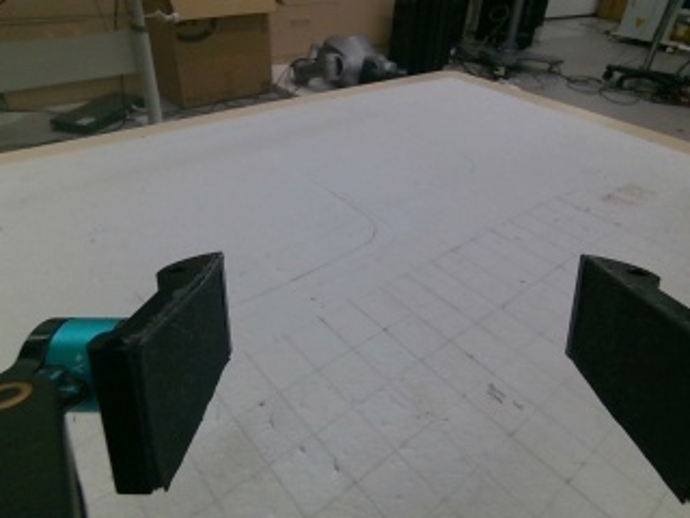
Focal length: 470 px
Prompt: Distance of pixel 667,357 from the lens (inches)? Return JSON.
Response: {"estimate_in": 2.8}

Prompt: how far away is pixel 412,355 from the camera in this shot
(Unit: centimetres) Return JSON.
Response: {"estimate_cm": 20.9}

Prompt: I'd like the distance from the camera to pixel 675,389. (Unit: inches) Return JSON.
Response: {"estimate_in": 2.7}

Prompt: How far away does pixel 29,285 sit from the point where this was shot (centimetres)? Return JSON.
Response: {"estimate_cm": 23.4}

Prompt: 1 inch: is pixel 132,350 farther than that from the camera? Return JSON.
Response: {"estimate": true}

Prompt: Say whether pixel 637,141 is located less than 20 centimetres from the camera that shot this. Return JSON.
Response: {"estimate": false}

